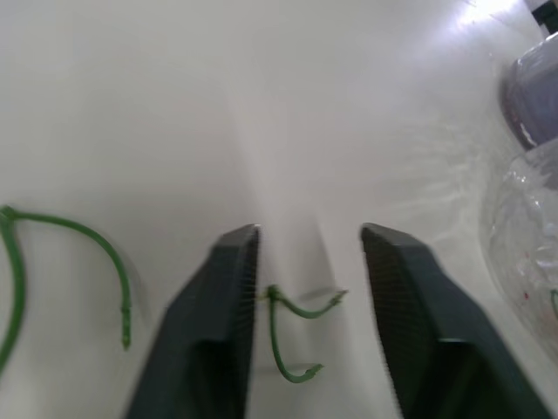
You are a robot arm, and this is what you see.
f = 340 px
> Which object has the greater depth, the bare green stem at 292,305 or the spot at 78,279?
the bare green stem at 292,305
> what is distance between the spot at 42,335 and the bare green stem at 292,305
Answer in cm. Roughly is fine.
7 centimetres
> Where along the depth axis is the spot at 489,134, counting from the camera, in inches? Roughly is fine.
11 inches
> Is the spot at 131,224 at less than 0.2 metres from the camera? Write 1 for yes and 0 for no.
1
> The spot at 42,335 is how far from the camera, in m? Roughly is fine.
0.08 metres
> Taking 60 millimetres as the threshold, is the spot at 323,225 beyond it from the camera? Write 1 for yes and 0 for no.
1
